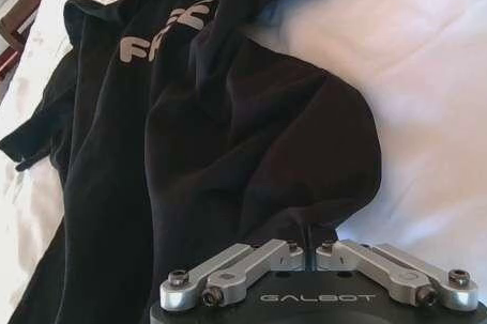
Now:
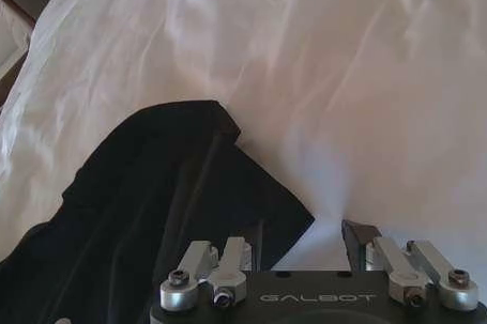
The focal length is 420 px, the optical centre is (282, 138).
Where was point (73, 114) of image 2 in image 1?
out of view
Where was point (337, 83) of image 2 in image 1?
out of view
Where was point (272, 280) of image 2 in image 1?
on the gripper
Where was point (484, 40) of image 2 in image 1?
out of view
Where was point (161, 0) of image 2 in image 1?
out of view
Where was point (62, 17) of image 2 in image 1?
out of view
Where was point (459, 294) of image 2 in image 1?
on the gripper
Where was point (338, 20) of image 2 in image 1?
out of view
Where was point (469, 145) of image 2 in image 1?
out of view
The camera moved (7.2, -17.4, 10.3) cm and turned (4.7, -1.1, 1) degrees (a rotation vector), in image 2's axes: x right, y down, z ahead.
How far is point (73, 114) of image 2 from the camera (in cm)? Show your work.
Same point in image 1: out of view, so can't triangulate
Depth by eye: about 61.2 cm
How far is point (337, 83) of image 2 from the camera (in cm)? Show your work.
Same point in image 1: out of view, so can't triangulate
Depth by eye: about 27.1 cm
